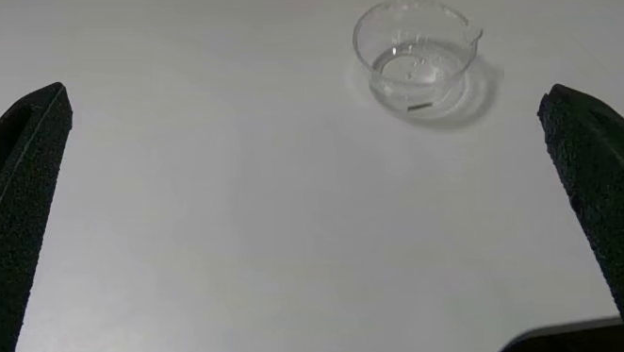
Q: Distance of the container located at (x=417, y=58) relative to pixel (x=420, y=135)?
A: 0.071 meters
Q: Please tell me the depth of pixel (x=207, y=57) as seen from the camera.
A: 0.480 meters
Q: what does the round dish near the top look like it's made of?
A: It looks like clear glass or transparent plastic.
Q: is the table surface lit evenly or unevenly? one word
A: Unevenly
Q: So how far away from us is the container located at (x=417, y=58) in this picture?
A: 0.471 meters
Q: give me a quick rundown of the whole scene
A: A small see-through round vessel with a spout-like lip sits on a plain whitish surface, toward the upper right. Dark, rough-textured gripper fingers come in from the left and right edges, and there's a dark shape in the bottom right corner. The rest of the surface is bare.
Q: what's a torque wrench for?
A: Tightening fasteners to a set torque
